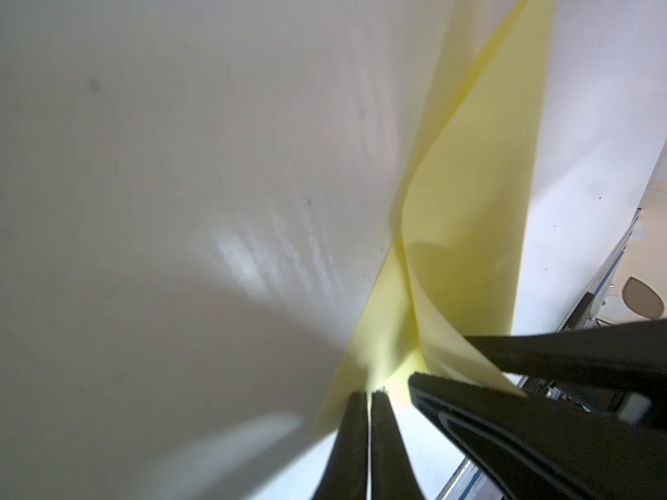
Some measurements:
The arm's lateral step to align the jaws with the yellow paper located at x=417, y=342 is 1.8 cm right.
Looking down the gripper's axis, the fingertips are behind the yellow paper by 1.8 cm.
